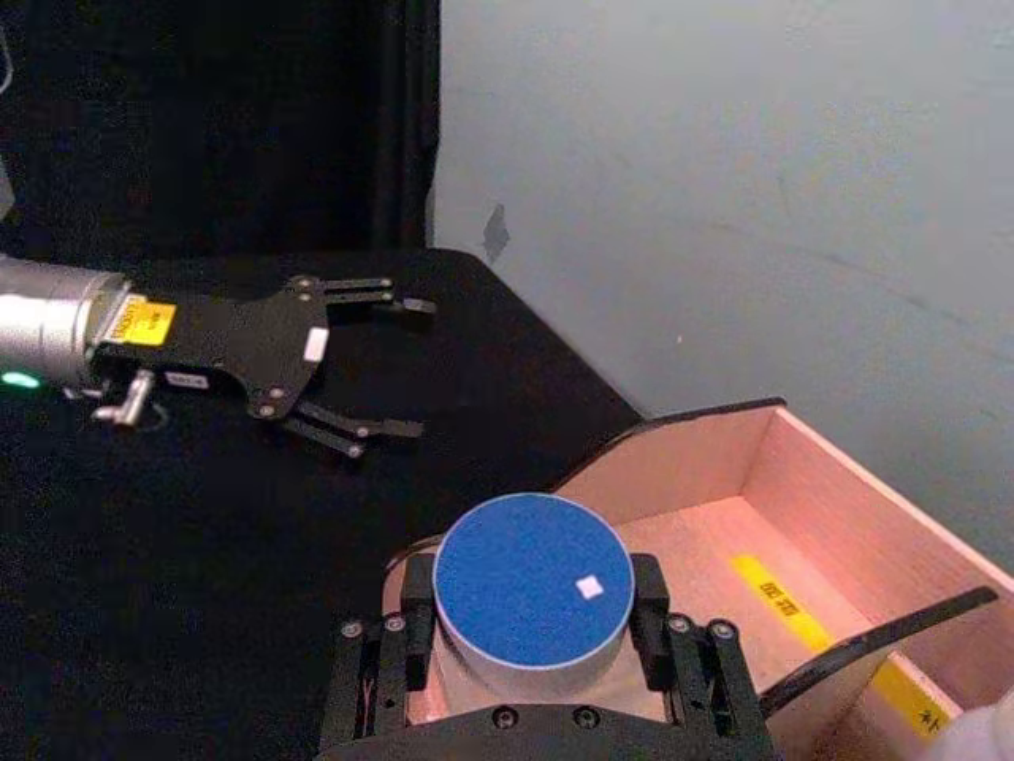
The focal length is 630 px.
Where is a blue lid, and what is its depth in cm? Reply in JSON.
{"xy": [534, 579], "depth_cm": 14.5}
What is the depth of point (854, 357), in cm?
34.8
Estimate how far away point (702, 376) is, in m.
0.463
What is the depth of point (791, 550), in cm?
28.5
